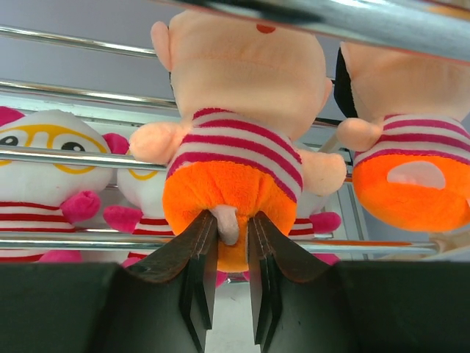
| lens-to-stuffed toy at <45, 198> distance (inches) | 11 |
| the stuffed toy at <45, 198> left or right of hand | left |
